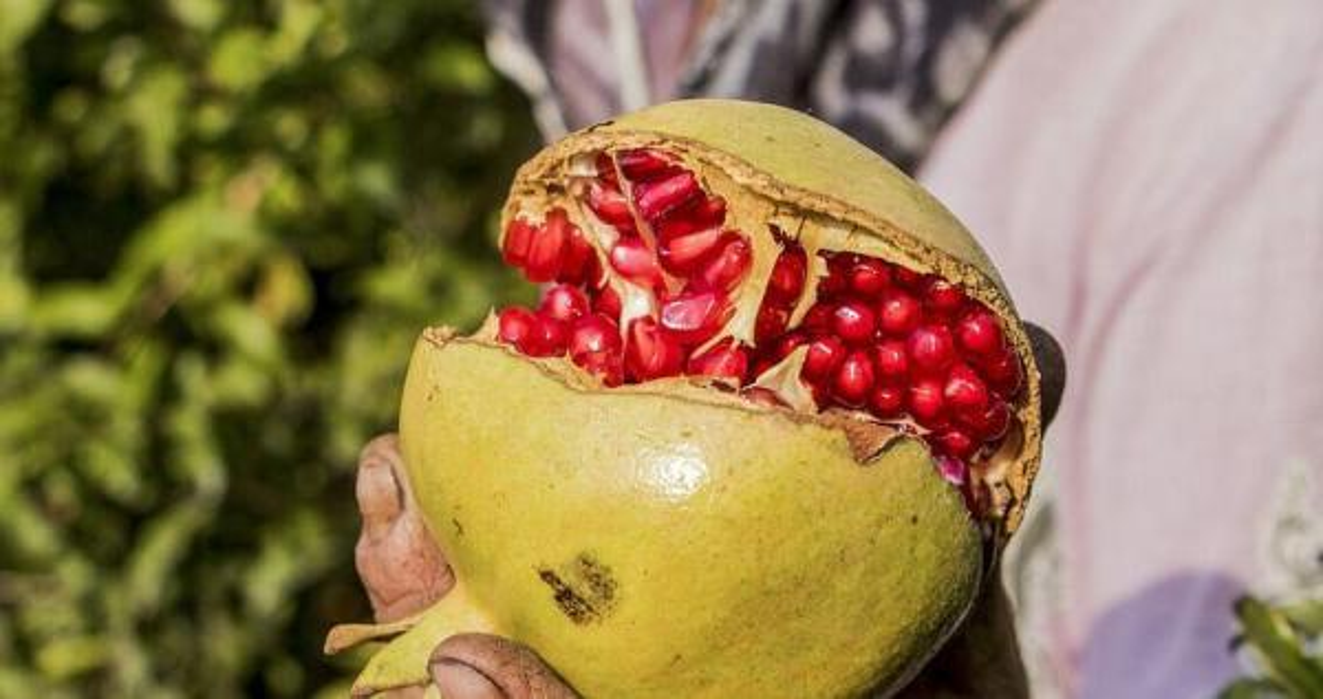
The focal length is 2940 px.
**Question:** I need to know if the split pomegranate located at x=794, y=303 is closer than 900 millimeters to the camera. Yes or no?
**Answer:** yes

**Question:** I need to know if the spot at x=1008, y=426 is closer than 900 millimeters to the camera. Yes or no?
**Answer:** yes

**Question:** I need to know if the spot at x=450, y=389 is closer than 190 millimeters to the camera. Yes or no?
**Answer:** no

